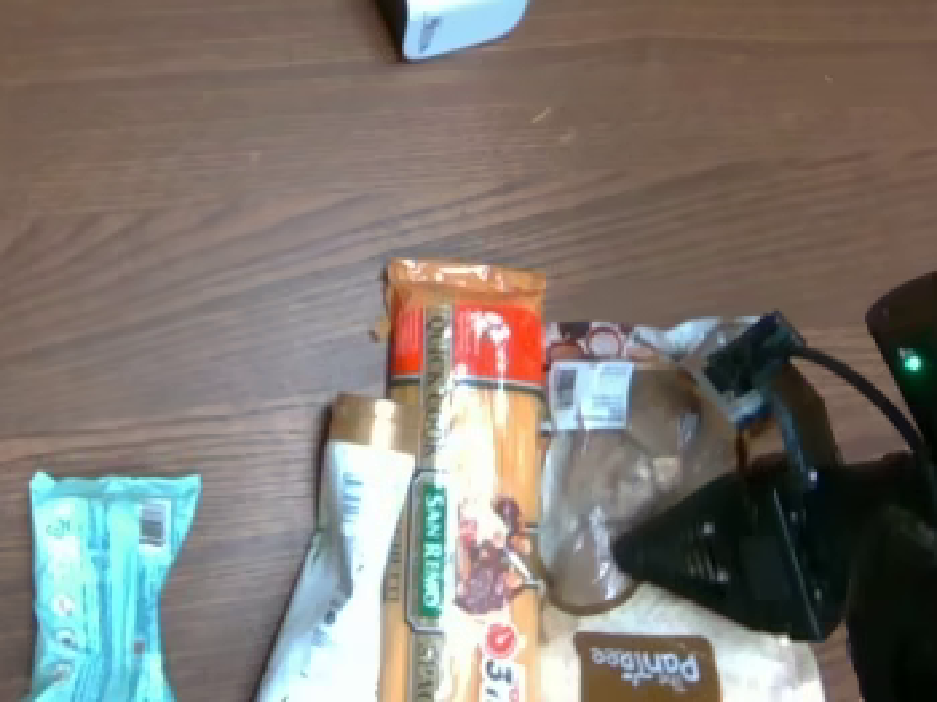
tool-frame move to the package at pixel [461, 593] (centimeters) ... 4.4 to the right, 28.7 down, 25.6 forward
